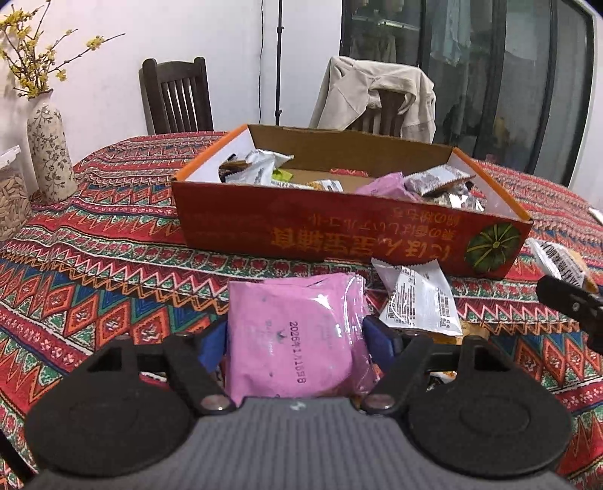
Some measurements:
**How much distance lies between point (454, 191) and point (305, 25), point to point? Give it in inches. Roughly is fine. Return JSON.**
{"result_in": 68}

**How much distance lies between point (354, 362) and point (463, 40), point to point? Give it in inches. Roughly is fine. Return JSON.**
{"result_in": 104}

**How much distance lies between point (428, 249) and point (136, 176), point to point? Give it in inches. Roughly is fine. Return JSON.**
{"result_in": 18}

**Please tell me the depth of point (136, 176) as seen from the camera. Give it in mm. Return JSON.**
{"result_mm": 407}

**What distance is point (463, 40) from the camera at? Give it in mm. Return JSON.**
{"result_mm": 1528}

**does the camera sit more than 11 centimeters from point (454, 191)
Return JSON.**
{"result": true}

